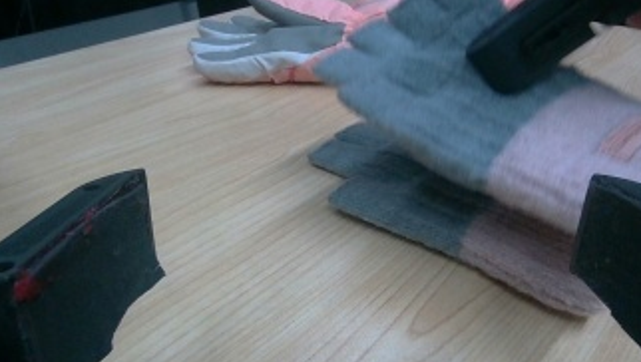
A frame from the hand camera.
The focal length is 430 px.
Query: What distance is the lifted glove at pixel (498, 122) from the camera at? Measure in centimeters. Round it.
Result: That's 16 cm.
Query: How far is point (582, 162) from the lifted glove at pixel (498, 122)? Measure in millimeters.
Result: About 31 mm, straight-line.
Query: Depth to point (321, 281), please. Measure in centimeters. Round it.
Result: 17 cm, roughly.
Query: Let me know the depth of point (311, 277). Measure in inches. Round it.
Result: Approximately 7 in.
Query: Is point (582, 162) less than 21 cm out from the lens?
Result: yes
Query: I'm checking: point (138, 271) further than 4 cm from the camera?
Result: yes
